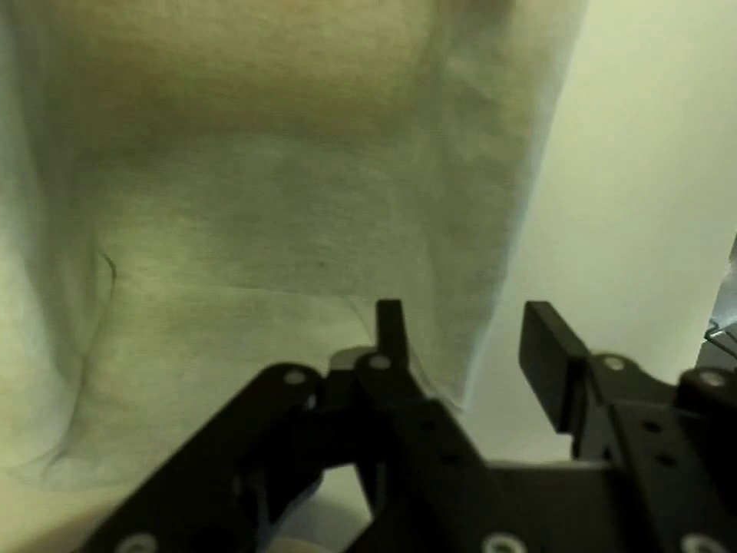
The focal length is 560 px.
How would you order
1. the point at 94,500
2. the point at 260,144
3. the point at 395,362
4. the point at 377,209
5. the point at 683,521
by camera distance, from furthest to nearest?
the point at 94,500, the point at 377,209, the point at 260,144, the point at 395,362, the point at 683,521

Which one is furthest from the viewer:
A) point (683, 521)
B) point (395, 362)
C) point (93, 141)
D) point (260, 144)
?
point (260, 144)

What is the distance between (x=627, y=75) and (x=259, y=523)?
264mm

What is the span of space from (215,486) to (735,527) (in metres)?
0.07

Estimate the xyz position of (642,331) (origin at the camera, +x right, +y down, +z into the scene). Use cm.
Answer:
(18.0, 3.6, 37.3)

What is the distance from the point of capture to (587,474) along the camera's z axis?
9.5 centimetres

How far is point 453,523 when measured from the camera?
0.07 metres

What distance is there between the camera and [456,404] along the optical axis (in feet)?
0.71

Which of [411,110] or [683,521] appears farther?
[411,110]

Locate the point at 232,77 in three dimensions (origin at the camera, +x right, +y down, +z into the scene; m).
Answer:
(-0.049, -0.073, 0.205)

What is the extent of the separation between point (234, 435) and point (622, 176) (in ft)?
0.89

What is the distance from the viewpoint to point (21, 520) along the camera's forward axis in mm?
275

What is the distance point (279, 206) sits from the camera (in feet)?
0.78

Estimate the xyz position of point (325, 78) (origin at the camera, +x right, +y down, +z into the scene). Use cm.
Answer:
(-1.7, -7.6, 21.7)

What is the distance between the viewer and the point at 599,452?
10.6 cm

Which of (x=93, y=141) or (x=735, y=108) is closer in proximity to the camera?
(x=93, y=141)

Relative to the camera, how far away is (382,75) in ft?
0.73

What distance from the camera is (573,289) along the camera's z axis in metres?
0.33

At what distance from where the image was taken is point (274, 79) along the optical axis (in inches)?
8.27

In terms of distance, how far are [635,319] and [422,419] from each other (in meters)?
0.31

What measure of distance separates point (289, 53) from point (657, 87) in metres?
0.19

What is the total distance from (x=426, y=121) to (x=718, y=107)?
0.602ft

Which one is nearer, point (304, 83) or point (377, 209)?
point (304, 83)
